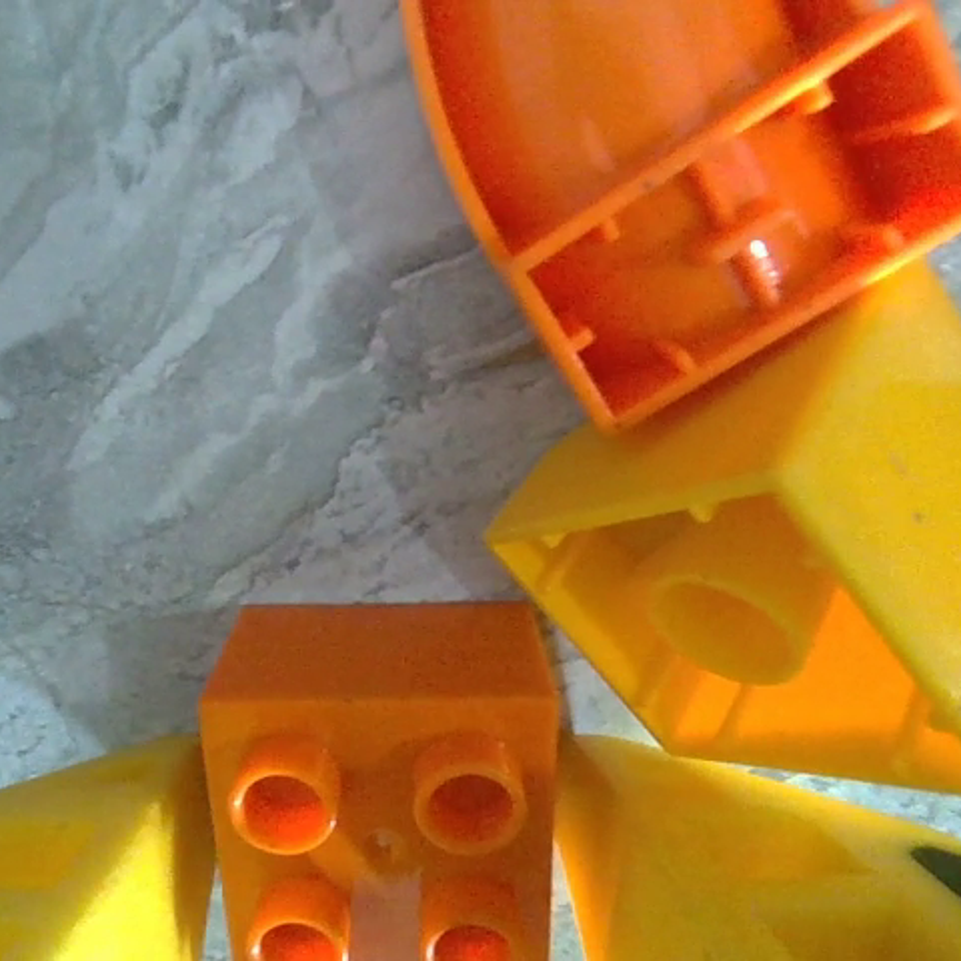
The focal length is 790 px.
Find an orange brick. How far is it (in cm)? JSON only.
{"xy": [381, 699], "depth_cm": 6.9}
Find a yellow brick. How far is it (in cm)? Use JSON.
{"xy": [787, 571], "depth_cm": 5.8}
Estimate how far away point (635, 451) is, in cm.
6.4
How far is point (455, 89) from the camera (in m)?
0.060
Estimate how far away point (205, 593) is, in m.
0.087
